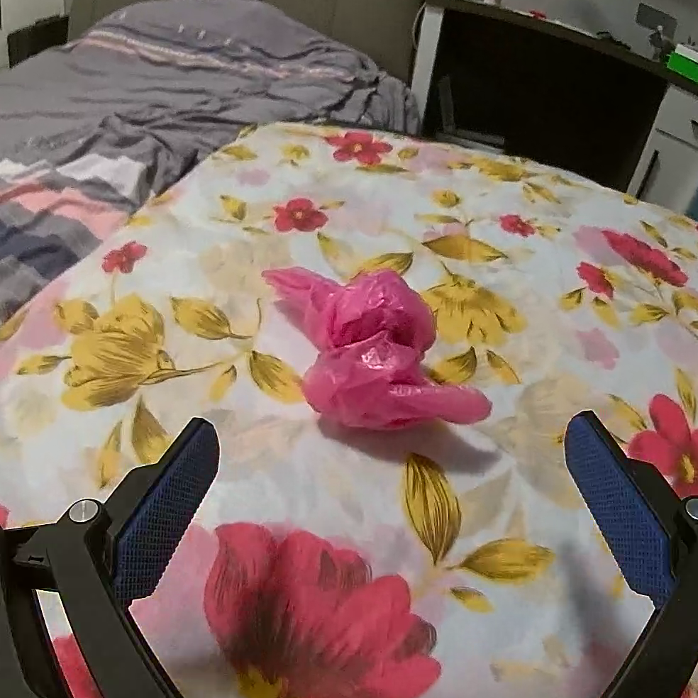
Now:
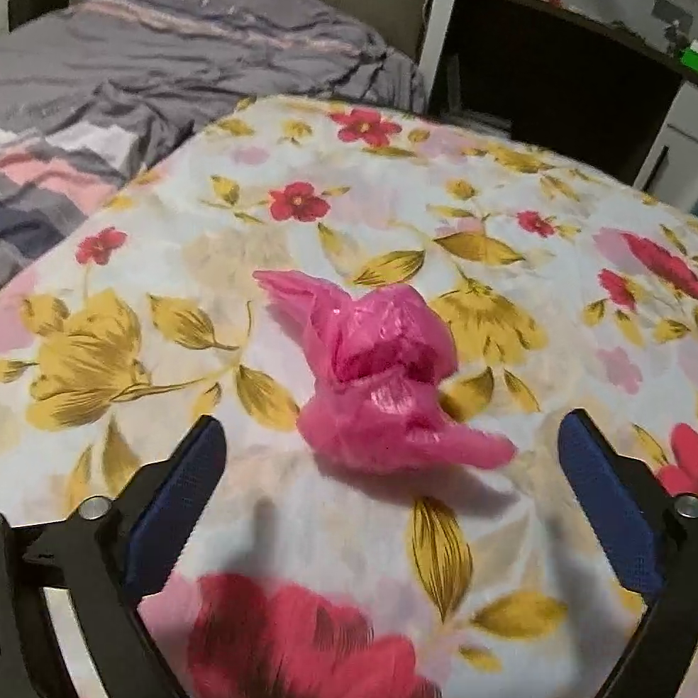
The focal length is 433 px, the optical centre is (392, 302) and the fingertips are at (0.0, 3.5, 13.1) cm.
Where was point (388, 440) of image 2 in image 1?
[378, 397]
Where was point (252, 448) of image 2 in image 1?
[262, 419]
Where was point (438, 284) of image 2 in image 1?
[425, 280]
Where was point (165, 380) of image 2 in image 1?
[187, 365]
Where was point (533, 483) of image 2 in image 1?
[515, 444]
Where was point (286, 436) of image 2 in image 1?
[292, 407]
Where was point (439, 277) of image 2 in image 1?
[426, 273]
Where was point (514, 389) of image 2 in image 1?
[495, 365]
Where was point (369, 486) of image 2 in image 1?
[365, 446]
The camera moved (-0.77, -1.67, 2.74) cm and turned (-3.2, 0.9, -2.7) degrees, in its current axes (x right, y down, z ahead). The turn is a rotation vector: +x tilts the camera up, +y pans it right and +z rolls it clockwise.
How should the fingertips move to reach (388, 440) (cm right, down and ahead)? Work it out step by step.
Match in image 1: (378, 397)
Lens distortion: small
Corrected for the turn = (378, 397) rotated by (3.2, -0.9, 2.7) degrees = (368, 371)
Disparity in y = 371 - 440 = -69 px
Pixels from centre = 371 - 302 = 69 px
Depth = (focal length × move down - pixels from centre × move ahead) / disparity = (433 × (-1.67) - 69 × 2.74) / (-69) = (-723.11 - 189.06) / (-69) = -912.17 / (-69) = 13.2 cm
Right of the camera = (x - centre x) × depth / focal length = (388 - 392) × 13.2 / 433 = -0.1 cm
Down from the camera = (y - centre y) × depth / focal length = (440 - 302) × 13.2 / 433 = 4.2 cm
From the fingertips = (right, down, depth) - fingertips = (-0.1, 4.2, 13.2) - (0.0, 3.5, 13.1) = (-0.1, 0.7, 0.1) cm
Between the fingers? yes
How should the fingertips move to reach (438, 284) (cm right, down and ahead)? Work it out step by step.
Match in image 1: (425, 280)
Lens distortion: small
Corrected for the turn = (425, 280) rotated by (3.2, -0.9, 2.7) degrees = (420, 257)
Disparity in y = 257 - 284 = -27 px
Pixels from centre = 257 - 302 = -45 px
Depth = (focal length × move down - pixels from centre × move ahead) / disparity = (433 × (-1.67) - (-45) × 2.74) / (-27) = (-723.11 - (-123.3)) / (-27) = -599.81 / (-27) = 22.2 cm
Right of the camera = (x - centre x) × depth / focal length = (438 - 392) × 22.2 / 433 = 2.4 cm
Down from the camera = (y - centre y) × depth / focal length = (284 - 302) × 22.2 / 433 = -0.9 cm
From the fingertips = (right, down, depth) - fingertips = (2.4, -0.9, 22.2) - (0.0, 3.5, 13.1) = (2.4, -4.4, 9.1) cm
Between the fingers? no
